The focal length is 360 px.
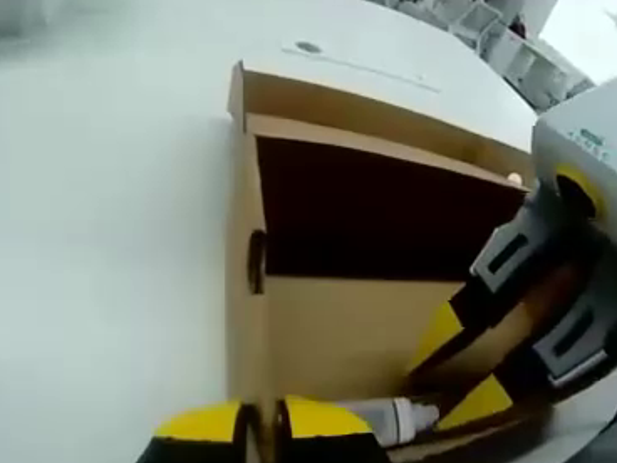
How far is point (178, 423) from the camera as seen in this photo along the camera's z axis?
85mm

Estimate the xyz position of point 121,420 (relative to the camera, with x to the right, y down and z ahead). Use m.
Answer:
(-0.095, 0.099, 0.146)

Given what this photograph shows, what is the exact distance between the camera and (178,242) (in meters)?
0.23

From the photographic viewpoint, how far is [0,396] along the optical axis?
12.2 centimetres

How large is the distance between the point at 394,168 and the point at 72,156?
248 mm

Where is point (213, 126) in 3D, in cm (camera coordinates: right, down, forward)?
(-8.7, -9.9, 31.2)

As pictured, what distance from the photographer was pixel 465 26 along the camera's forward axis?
249.1 centimetres

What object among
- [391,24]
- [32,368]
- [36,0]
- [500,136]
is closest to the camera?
[32,368]

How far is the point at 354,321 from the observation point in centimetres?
22.2

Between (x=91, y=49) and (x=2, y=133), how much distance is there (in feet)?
0.63

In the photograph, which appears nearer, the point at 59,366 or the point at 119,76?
the point at 59,366

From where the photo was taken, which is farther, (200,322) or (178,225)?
(178,225)

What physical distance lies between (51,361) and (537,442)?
0.36m

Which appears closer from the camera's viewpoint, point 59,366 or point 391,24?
point 59,366

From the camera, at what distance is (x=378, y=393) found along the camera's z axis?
7.68 inches

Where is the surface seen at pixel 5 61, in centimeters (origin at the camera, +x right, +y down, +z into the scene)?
(-39.0, -23.6, 29.7)

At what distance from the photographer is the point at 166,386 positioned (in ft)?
0.55

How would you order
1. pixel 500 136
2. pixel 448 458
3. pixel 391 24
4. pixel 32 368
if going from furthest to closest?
pixel 391 24 > pixel 500 136 > pixel 448 458 > pixel 32 368

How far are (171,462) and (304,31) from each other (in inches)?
25.36

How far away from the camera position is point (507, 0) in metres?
2.43

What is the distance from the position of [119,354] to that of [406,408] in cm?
16.0

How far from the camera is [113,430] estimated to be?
0.463ft

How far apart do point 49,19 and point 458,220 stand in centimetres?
63.1
